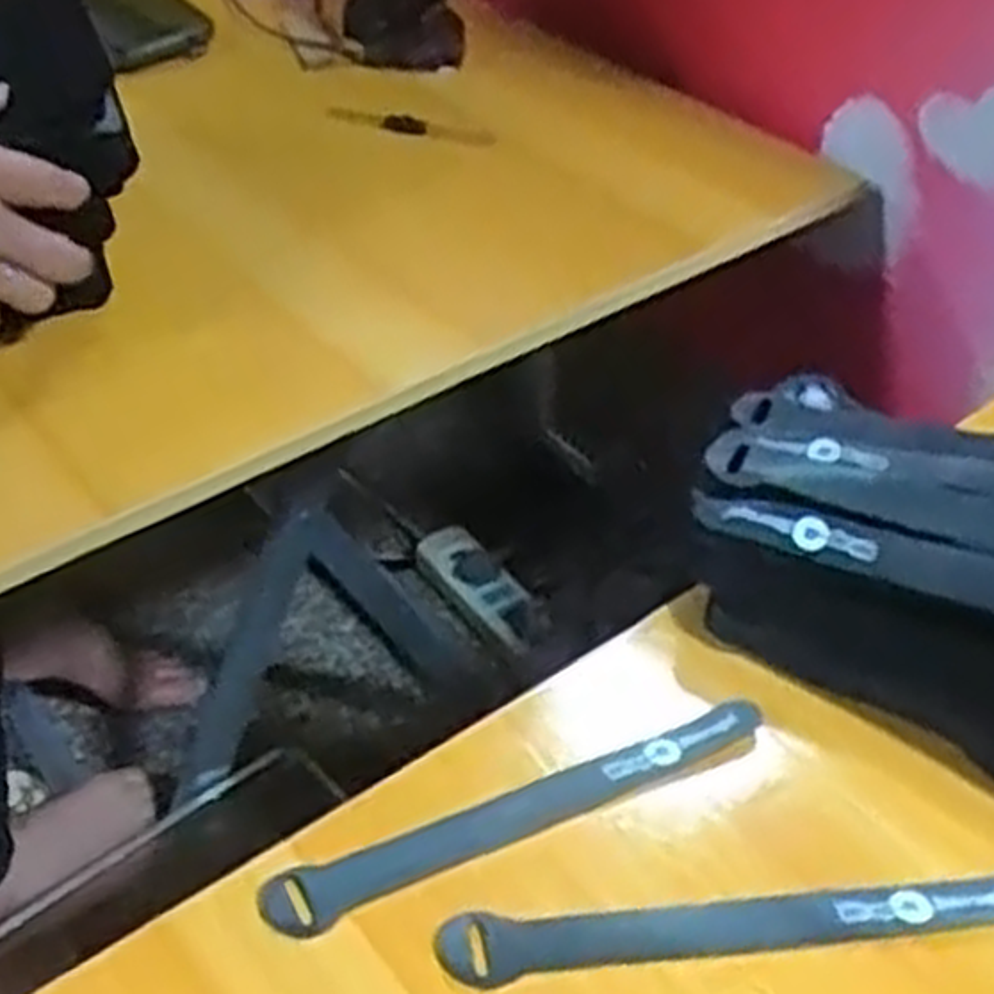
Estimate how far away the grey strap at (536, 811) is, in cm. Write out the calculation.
Edges: (258, 915), (760, 723)
Real size ≈ 19.2 cm
Size in pixels = √((760 - 258)² + (915 - 723)²) = 537 px
Focal length ≈ 1360 px
Depth = focal length · real size / size in pixels = 1360 · 19.2 / 537 = 48.6 cm
